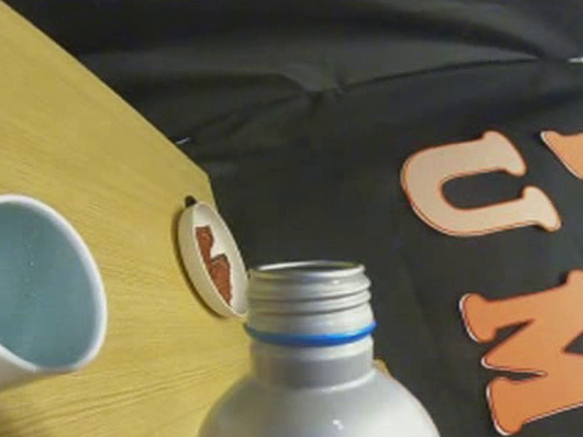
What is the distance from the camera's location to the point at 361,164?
80.1 centimetres

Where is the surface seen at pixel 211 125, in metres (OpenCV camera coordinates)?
(-0.152, -0.210, 0.839)

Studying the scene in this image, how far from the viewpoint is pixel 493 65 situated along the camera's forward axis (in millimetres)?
795

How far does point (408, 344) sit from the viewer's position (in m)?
0.659

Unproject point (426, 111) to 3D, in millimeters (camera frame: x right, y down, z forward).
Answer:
(250, -244, 808)

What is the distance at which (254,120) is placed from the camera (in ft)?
2.742

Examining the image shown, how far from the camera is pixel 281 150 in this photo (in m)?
0.832

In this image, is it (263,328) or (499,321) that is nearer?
(263,328)

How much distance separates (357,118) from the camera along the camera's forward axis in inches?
32.43

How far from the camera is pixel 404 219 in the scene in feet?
2.443

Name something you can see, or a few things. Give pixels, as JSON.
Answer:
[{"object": "round coaster", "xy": [211, 258]}]

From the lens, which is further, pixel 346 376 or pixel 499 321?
pixel 499 321

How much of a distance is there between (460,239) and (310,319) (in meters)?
0.678

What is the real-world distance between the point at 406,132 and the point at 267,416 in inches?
30.84

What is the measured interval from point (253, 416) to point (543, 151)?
2.761 feet

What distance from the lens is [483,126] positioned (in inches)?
30.90

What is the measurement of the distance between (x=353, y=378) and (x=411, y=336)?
61.7cm
